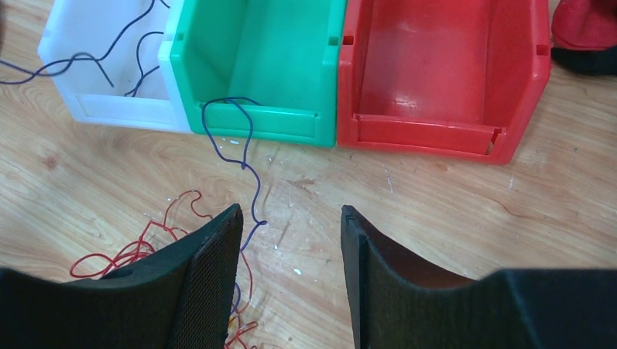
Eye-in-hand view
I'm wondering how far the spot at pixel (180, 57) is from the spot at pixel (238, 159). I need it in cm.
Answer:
Approx. 9.7 cm
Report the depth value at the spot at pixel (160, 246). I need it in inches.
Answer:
Approx. 11.5 in
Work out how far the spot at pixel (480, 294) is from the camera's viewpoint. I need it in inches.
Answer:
Approx. 1.5 in
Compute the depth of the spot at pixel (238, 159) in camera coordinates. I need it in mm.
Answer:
Approx. 296 mm
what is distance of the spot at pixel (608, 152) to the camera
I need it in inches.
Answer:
Approx. 9.6 in
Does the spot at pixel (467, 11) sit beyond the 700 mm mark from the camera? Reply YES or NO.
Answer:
NO
